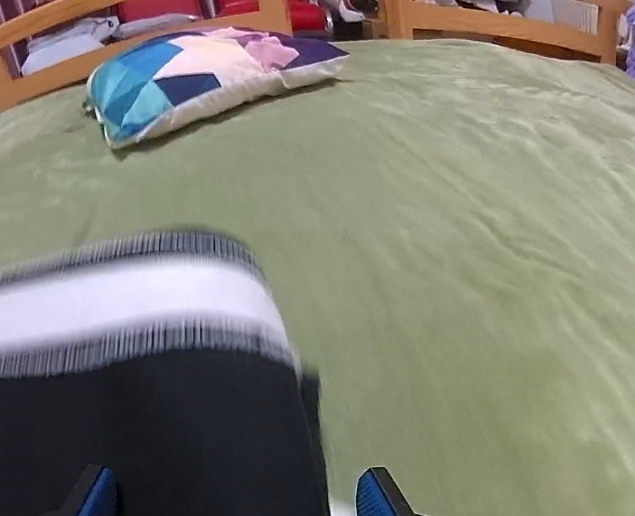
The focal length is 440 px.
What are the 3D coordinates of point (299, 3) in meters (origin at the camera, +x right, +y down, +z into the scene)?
(-0.021, -1.179, 1.793)

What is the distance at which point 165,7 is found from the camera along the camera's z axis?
169.6 cm

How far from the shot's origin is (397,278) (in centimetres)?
25.6

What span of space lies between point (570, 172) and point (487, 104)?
21.0cm

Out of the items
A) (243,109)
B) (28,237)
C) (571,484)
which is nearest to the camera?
(571,484)

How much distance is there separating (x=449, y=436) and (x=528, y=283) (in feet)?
0.410

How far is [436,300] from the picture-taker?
24.0 centimetres

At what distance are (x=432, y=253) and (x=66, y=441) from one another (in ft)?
0.759

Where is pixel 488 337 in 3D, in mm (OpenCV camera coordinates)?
(89, 36, 215)

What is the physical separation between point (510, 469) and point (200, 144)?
1.382ft

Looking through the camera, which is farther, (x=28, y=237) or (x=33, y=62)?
(x=33, y=62)

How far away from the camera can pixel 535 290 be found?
0.245 m

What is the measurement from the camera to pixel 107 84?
1.714 ft

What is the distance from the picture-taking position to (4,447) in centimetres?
9.9

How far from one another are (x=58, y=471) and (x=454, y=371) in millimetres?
171

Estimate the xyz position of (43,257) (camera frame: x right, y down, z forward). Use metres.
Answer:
(-0.215, -0.010, 0.307)

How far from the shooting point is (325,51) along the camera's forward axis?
0.592m

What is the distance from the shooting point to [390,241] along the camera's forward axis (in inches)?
11.33

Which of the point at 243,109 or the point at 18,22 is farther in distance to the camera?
the point at 18,22

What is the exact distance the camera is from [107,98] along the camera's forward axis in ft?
1.653

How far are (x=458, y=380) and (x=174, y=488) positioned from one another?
0.144 m

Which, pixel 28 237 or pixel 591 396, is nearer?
pixel 591 396

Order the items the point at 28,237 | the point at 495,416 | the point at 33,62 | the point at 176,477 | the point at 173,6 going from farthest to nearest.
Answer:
the point at 173,6 > the point at 33,62 > the point at 28,237 > the point at 495,416 > the point at 176,477
